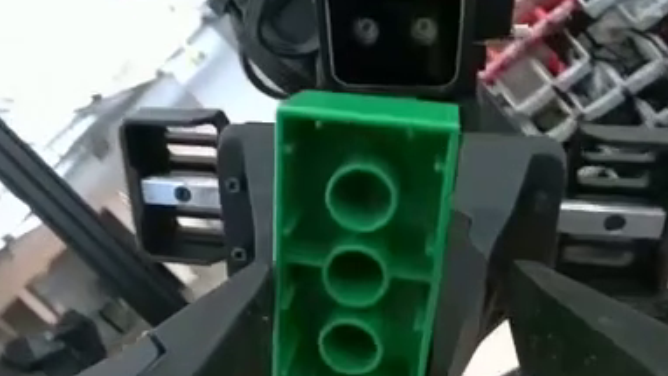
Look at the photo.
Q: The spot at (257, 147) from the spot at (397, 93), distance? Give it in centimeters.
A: 5.8 centimeters.
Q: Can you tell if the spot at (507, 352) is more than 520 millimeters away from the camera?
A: Yes.
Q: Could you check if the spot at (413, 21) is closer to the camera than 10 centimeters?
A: No.
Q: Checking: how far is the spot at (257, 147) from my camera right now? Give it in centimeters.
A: 17.9 centimeters.
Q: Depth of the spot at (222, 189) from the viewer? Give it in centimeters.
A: 19.7 centimeters.
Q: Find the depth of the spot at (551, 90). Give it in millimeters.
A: 1968 millimeters.
